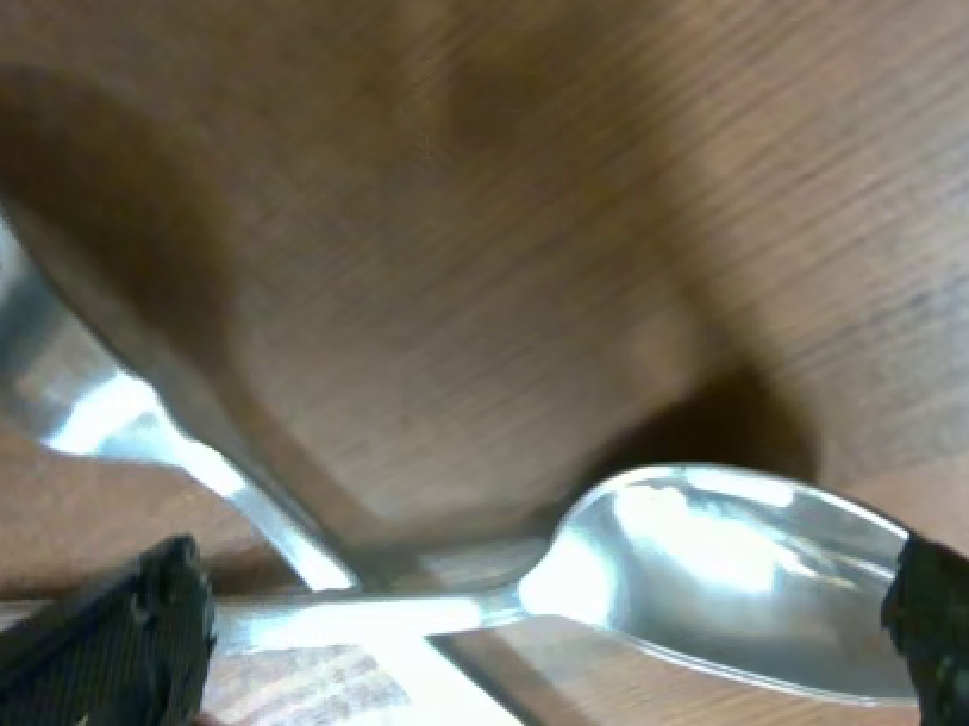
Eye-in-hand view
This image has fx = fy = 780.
<question>vertical offset, wrist-cam image, gripper line to the silver utensil at (44,370)</question>
<answer>Around 1.3 cm up, I think.</answer>
<question>Looking at the image, how far left or right of the fingertips is the silver utensil at (44,370)?</question>
<answer>Should be 7.5 cm left.</answer>
